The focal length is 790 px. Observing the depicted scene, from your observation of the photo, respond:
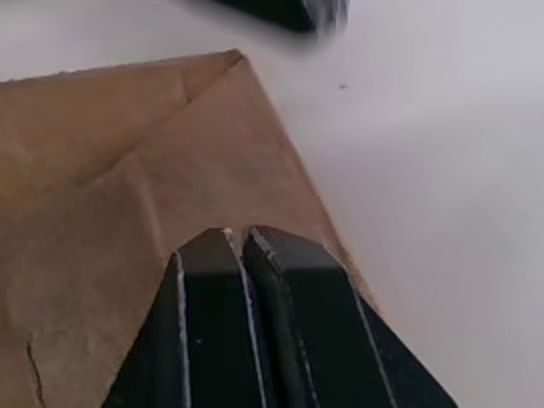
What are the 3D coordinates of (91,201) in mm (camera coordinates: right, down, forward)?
(-26, 0, 109)

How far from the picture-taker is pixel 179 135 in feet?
0.404

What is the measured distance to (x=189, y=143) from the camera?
0.403 feet

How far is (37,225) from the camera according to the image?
0.108 meters

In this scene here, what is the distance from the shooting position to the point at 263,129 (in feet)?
0.426

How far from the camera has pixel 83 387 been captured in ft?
0.328

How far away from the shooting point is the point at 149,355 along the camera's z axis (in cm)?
6.9

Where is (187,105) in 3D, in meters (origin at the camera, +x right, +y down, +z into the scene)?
(-0.014, -0.016, 0.128)

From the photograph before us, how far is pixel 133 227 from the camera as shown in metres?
0.109

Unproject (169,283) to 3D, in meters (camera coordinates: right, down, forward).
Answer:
(-0.010, 0.008, 0.078)

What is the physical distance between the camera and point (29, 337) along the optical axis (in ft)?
0.333

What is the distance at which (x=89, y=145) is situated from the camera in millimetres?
118
